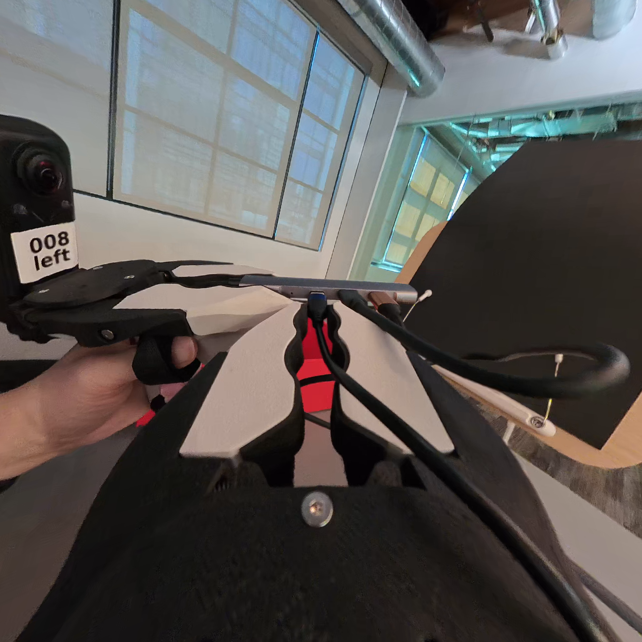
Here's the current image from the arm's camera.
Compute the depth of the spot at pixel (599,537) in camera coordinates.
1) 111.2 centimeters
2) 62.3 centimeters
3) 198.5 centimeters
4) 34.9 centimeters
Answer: 4)
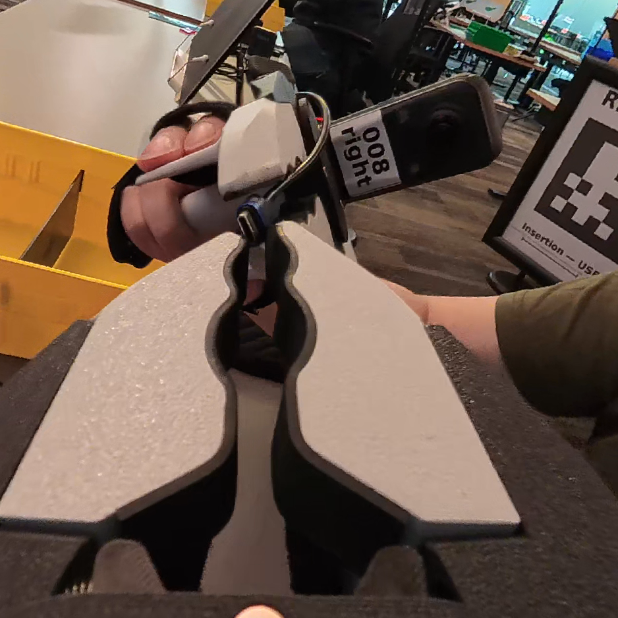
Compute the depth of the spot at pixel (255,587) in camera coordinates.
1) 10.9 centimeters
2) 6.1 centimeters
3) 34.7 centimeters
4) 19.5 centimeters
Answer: 3)
